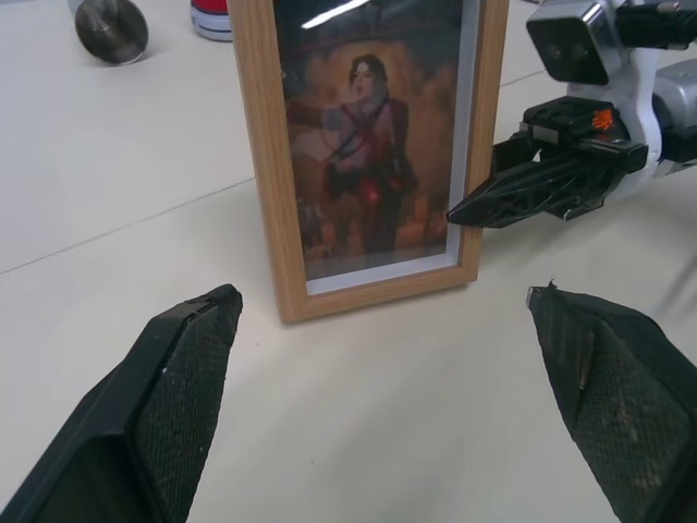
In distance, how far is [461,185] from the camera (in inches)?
9.07

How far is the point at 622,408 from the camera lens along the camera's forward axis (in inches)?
2.68

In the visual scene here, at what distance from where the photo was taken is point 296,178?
0.207 metres

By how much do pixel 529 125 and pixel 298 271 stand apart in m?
0.163

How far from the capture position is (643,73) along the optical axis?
213 millimetres

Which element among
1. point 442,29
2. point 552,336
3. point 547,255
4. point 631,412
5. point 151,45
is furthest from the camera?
point 151,45

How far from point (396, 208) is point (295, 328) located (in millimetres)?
88

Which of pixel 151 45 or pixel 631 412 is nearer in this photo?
pixel 631 412

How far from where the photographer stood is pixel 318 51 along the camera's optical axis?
0.183 metres

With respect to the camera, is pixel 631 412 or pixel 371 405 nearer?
pixel 631 412

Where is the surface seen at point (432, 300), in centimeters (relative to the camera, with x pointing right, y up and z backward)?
(5.3, -2.3, -26.8)

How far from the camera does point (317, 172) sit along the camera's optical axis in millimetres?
210

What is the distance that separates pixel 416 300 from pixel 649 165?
5.76 inches

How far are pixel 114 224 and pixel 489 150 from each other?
241mm

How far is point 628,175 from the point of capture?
22.7 cm

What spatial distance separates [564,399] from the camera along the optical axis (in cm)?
8.6

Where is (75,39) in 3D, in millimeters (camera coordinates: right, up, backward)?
(-292, 240, -454)

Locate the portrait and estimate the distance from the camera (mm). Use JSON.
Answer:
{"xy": [370, 141], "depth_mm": 211}
